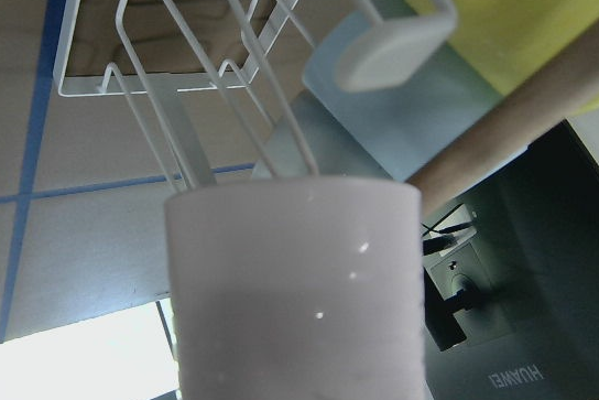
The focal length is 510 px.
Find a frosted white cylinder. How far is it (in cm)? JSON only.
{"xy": [294, 272], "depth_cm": 9.9}
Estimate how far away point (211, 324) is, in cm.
10.5
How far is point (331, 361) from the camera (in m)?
0.098
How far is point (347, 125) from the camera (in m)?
0.226
